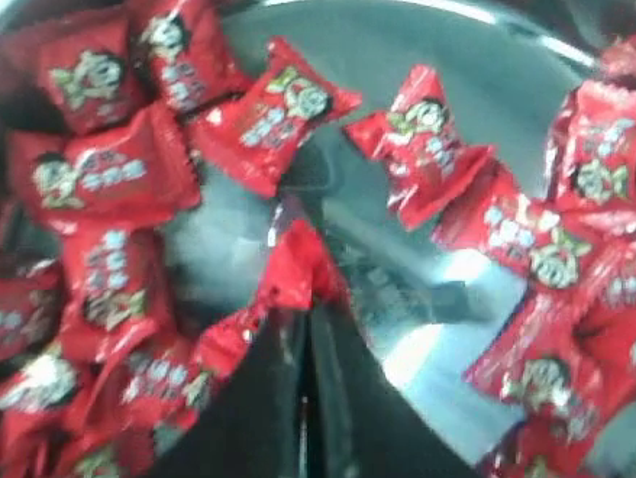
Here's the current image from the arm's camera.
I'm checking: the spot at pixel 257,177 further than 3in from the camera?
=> Yes
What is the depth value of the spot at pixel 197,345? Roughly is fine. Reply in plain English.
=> Along the camera's viewing axis, the spot at pixel 197,345 is 0.19m out.
